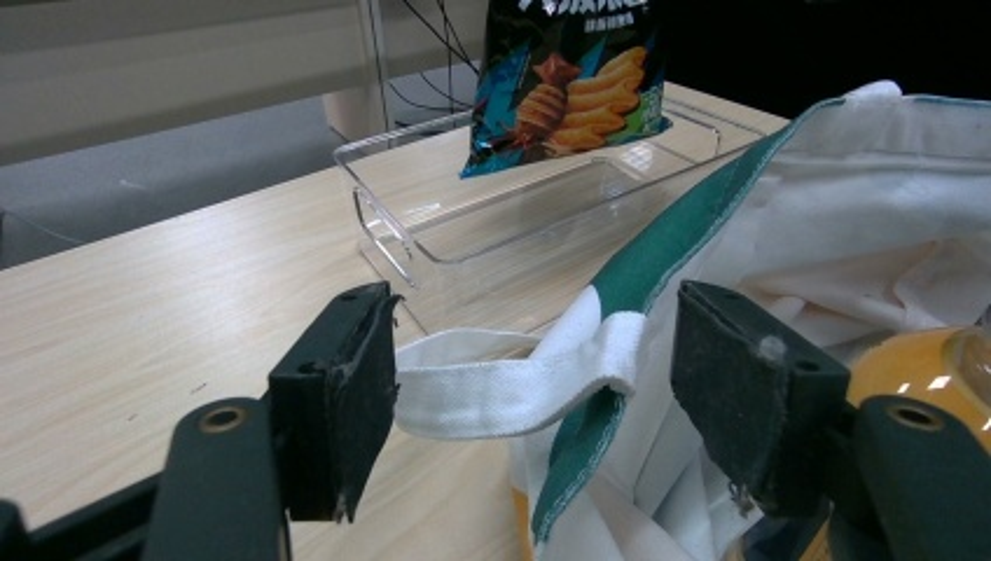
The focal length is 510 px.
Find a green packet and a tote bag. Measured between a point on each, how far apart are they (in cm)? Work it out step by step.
Green packet: pixel (569, 94), depth ≈ 33.8 cm
Tote bag: pixel (835, 225), depth ≈ 24.7 cm
Gap in the image plane ≈ 15.3 cm
Depth gap = 33.8 − 24.7 = 9.1 cm
Straight-line distance = √(gap in the image plane² + depth gap²) = √(15.3² + 9.1²) = 17.8 cm
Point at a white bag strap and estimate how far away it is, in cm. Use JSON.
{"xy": [480, 398], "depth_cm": 15.7}
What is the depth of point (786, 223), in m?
0.247
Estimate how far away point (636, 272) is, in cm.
16.8
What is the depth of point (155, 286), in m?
0.353
